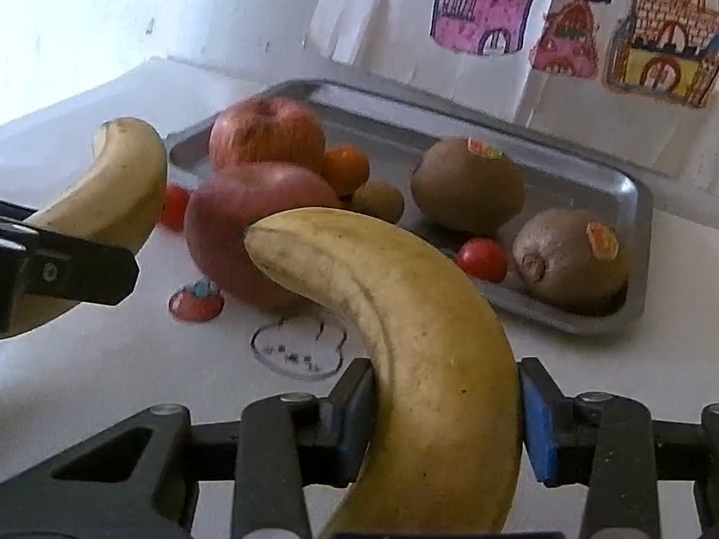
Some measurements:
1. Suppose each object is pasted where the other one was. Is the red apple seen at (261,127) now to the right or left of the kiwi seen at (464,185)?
Right
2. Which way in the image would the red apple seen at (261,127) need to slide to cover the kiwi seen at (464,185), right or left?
Right
